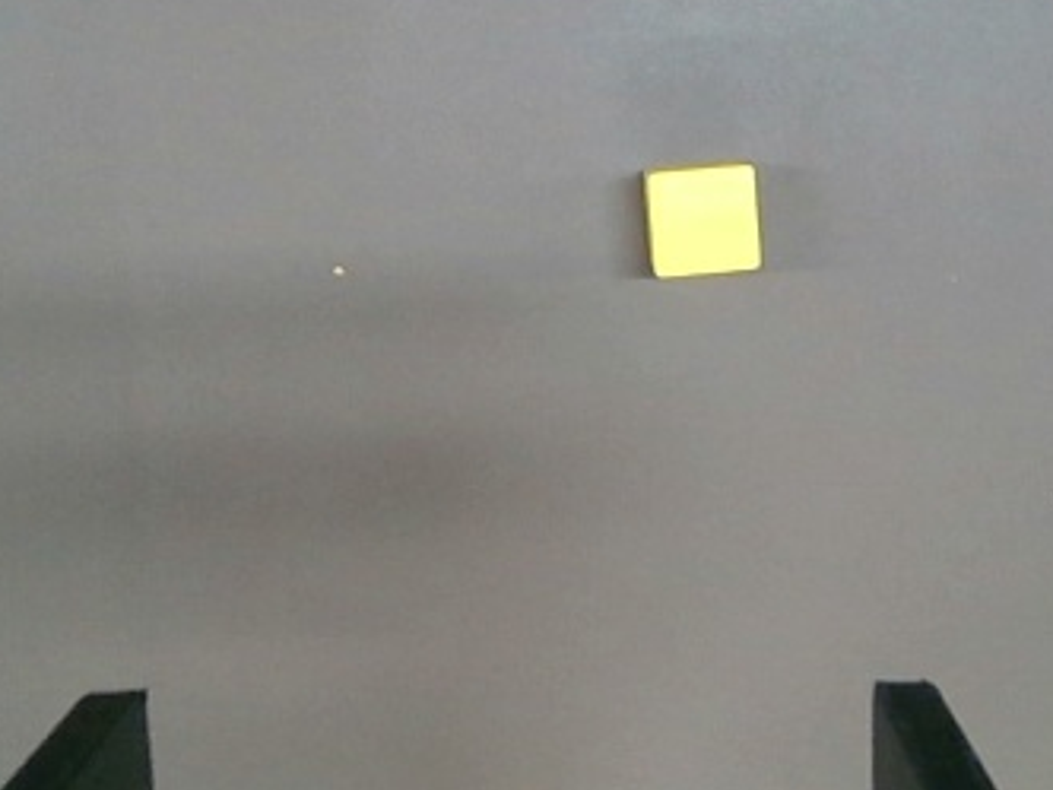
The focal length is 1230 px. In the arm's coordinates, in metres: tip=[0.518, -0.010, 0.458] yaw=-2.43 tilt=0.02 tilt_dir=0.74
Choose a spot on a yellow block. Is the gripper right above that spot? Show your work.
Yellow block: pixel (702, 207)
Going straight down, the gripper lands at: (585, 272)
Gap right in the picture ≈ 0.056 m
Gap up in the picture ≈ 0.036 m
Picture right, in the arm's axes = (cos(yaw), sin(yaw)) = (cos(-2.43), sin(-2.43)) = (-0.757, -0.653)
Picture up, in the arm's axes = (-sin(yaw), cos(yaw)) = (0.653, -0.757)
Move = gap right × picture right + gap up × picture up = 0.056 × (-0.757, -0.653) + 0.036 × (0.653, -0.757) = (-0.019, -0.064) m
Goal = tip + move = (0.518, -0.010) + (-0.019, -0.064) = (0.499, -0.074) m
Length of the move = √((-0.019)² + (-0.064)²) = 0.067 m
Lined up (within 0.02 m)? 0.067 ≥ 0.02, so no
